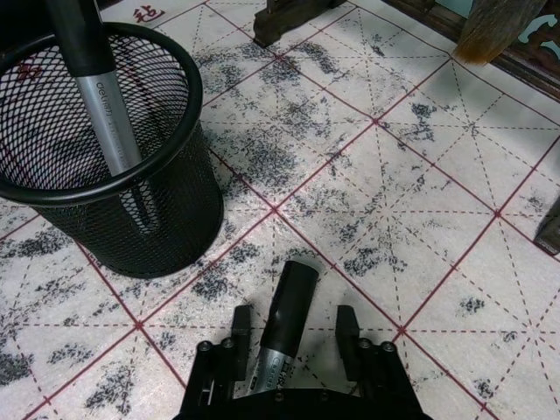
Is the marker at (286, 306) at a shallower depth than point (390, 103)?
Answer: Yes
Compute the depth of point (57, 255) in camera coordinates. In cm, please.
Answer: Maybe 20.0 cm.
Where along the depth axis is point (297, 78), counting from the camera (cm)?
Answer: Looks like 26.7 cm.
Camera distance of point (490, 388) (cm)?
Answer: It's about 17.1 cm away.
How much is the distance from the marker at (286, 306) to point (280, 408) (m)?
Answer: Just about 0.072 m.
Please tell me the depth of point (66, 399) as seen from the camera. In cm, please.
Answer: Roughly 16.6 cm from the viewpoint.
